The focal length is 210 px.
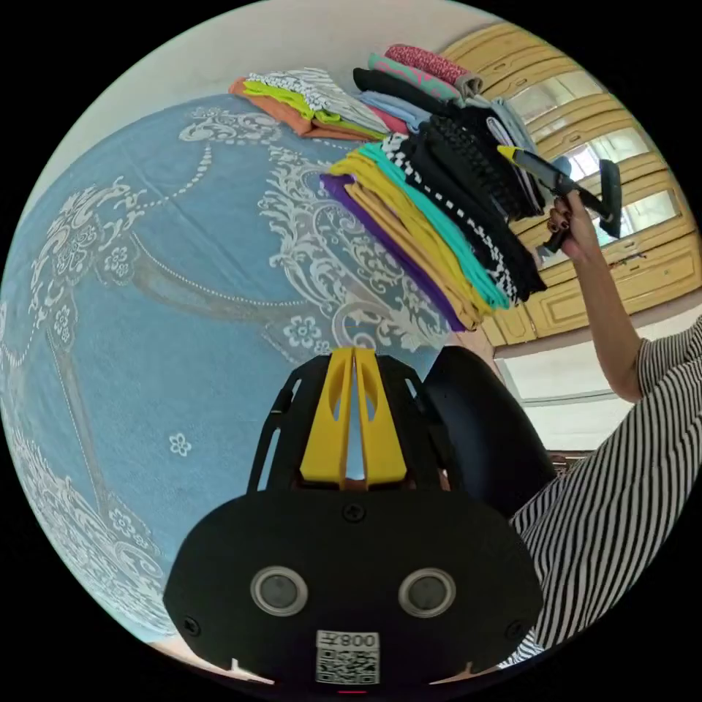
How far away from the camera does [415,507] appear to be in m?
0.047

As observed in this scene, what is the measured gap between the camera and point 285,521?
0.043m

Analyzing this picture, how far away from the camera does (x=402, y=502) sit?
0.160 feet

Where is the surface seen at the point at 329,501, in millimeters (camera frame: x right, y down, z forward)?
(-7, 41, 49)

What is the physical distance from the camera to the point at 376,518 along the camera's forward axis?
0.045 metres

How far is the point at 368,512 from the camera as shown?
1.83 inches

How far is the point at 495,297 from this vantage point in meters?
0.319

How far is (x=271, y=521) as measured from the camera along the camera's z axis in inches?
1.67

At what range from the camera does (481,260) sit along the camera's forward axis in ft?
0.986

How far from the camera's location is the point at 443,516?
1.73 inches
